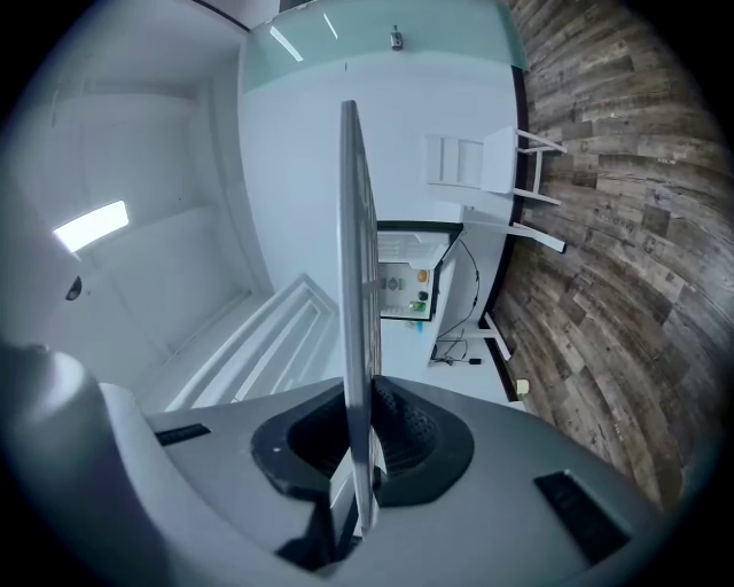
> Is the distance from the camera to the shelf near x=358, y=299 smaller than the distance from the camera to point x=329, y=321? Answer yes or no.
yes
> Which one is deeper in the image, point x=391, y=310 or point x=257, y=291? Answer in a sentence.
It would be point x=257, y=291.
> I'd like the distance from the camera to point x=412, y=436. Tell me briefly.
Maybe 0.07 m.
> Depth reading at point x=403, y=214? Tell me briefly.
Around 1.28 m.
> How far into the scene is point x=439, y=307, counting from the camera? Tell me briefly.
Roughly 1.04 m.
